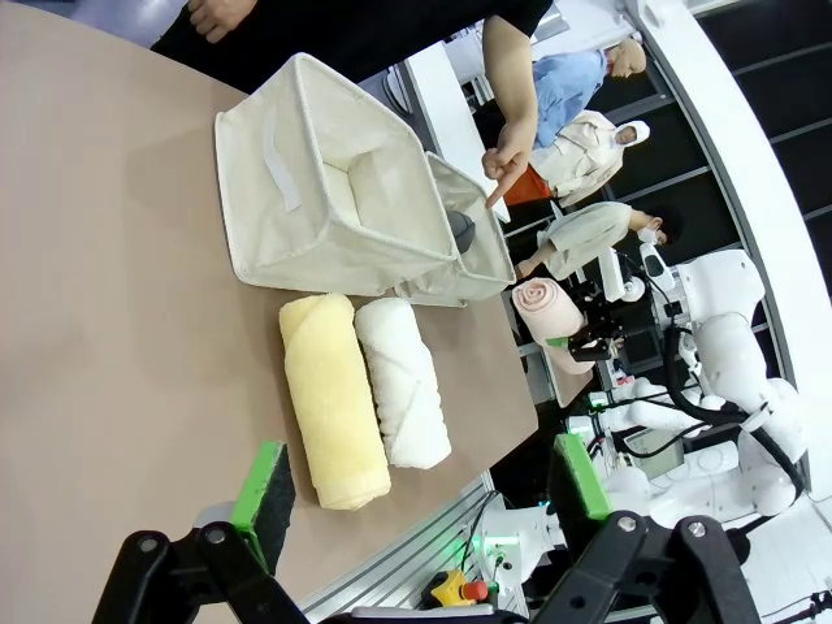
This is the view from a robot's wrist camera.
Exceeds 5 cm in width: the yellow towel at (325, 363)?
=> yes
